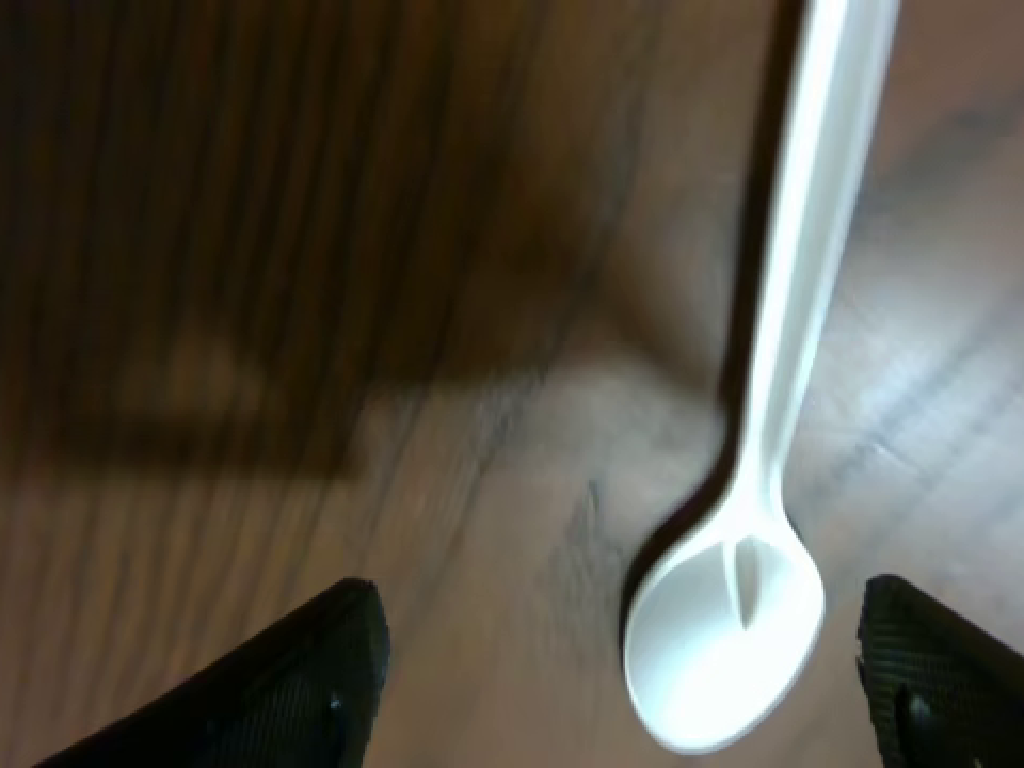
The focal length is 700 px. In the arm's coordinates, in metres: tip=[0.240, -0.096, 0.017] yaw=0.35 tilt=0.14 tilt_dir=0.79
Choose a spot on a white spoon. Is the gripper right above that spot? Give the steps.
White spoon: pixel (728, 606)
Spot straight below the gripper: (588, 512)
Error right in the image ≈ 0.027 m
Error up in the image ≈ -0.024 m
Image right, in the arm's axes = (cos(yaw), sin(yaw)) = (cos(0.35), sin(0.35)) = (0.939, 0.343)
Image up, in the arm's axes = (-sin(yaw), cos(yaw)) = (-0.343, 0.939)
Move = error right · image right + error up · image up = 0.027 · (0.939, 0.343) + (-0.024) · (-0.343, 0.939) = (0.034, -0.013) m
Goal = tip + move = (0.240, -0.096) + (0.034, -0.013) = (0.274, -0.109) m
Length of the move = √(0.034² + (-0.013)²) = 0.036 m
Lined up (within 0.02 m)? 0.036 ≥ 0.02, so no
